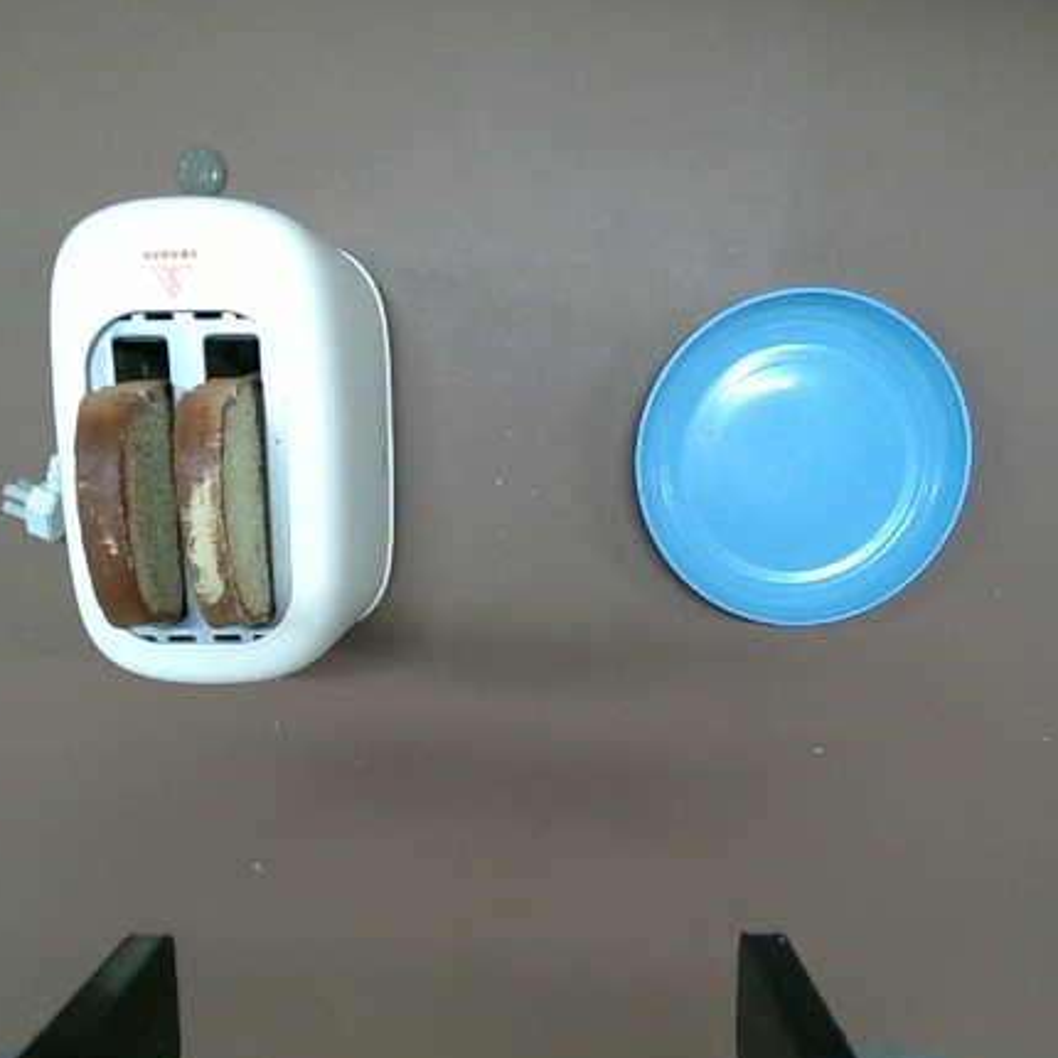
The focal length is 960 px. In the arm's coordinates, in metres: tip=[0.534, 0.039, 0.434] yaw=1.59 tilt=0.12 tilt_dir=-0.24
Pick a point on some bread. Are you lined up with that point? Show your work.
Bread: at (126, 498)
Going straight down, the gripper lands at: (525, 548)
Error right in the image ~ -0.153 m
Error up in the image ~ 0.056 m
Image right, in the arm's axes = (cos(yaw), sin(yaw)) = (cos(1.59), sin(1.59)) = (-0.019, 1.000)
Image up, in the arm's axes = (-sin(yaw), cos(yaw)) = (-1.000, -0.019)
Move = error right * image right + error up * image up = -0.153 * (-0.019, 1.000) + 0.056 * (-1.000, -0.019) = (-0.053, -0.154) m
New position = tip + move = (0.534, 0.039) + (-0.053, -0.154) = (0.481, -0.115) m
Length of the move = sqrt((-0.053)**2 + (-0.154)**2) = 0.163 m
Lined up (within 0.02 m)? 0.163 >= 0.02, so no
